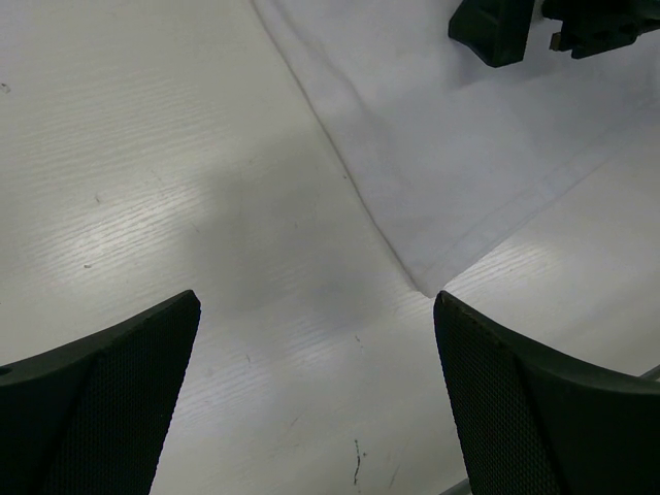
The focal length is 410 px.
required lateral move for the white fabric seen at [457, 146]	Right.
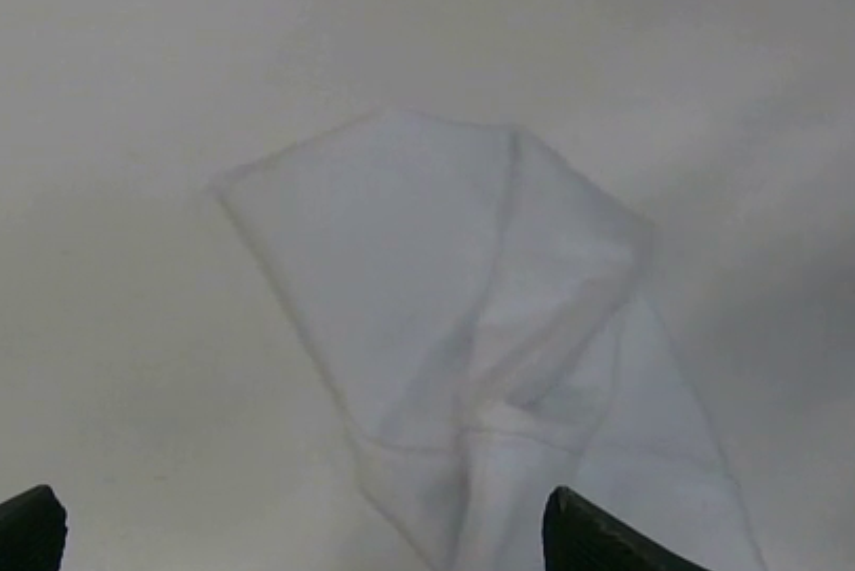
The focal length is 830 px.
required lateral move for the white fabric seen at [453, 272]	Right.
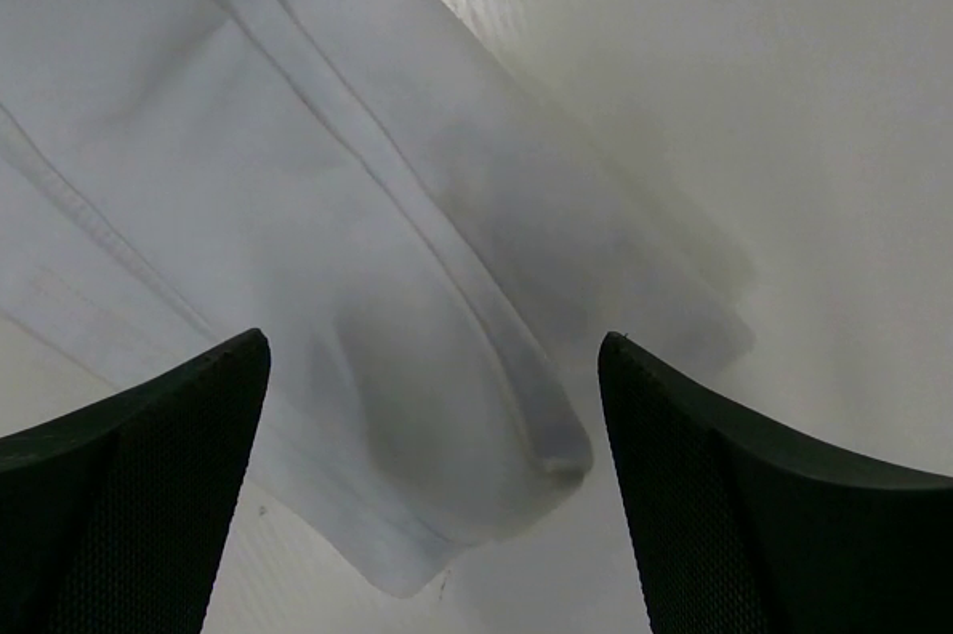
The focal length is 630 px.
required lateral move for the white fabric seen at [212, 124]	Left.
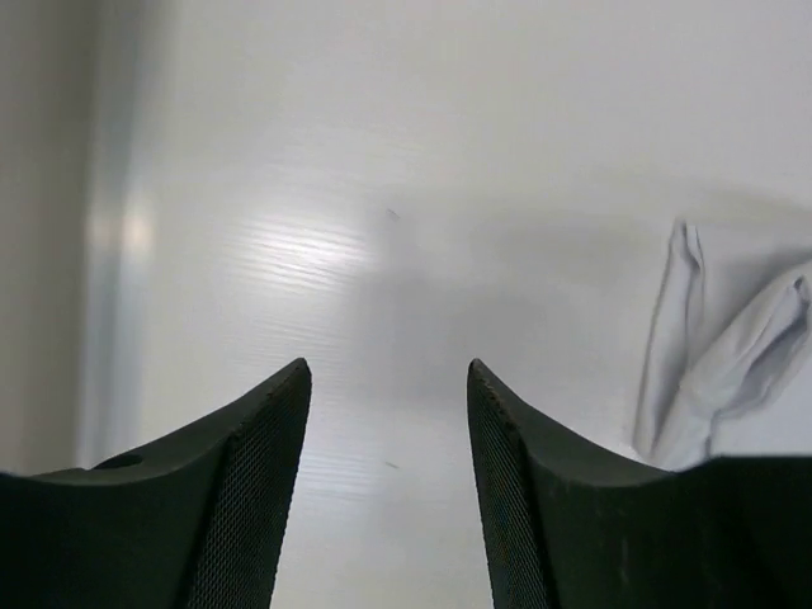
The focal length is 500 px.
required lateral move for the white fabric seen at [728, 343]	Right.
